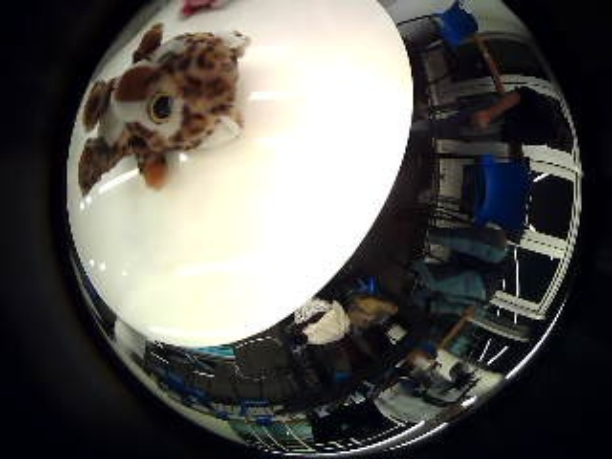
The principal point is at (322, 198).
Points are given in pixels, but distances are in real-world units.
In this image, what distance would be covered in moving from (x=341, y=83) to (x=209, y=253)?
0.239 m

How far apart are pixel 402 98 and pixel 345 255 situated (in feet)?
0.885

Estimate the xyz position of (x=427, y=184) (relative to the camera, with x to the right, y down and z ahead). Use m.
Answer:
(1.362, -0.145, 1.646)

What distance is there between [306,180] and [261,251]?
3.43 inches

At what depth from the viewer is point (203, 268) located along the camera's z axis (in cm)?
10.7

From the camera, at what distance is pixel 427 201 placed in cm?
168.5

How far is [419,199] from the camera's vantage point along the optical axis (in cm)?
159.0

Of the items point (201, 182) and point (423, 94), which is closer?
point (201, 182)

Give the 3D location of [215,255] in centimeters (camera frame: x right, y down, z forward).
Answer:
(-10.8, 5.9, 11.2)

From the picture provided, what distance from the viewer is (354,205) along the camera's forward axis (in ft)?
0.580

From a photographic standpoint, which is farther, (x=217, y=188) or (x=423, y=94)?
(x=423, y=94)

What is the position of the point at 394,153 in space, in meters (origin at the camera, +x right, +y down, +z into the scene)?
(0.106, -0.063, 0.200)

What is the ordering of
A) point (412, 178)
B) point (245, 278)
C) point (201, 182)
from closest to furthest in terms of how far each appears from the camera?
point (201, 182), point (245, 278), point (412, 178)

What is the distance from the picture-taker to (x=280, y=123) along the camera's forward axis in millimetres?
126

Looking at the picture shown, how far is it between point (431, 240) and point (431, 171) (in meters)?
1.184

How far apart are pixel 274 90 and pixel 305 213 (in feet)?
0.427

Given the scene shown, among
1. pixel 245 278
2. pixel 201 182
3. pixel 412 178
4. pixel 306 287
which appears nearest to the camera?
pixel 201 182

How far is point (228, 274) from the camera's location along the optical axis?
4.70 inches

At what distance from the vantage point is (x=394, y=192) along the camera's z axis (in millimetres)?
1343

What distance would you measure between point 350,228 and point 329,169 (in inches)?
3.14

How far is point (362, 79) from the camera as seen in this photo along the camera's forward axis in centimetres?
15.9

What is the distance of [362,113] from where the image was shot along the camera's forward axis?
0.542ft

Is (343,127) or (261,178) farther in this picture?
(343,127)
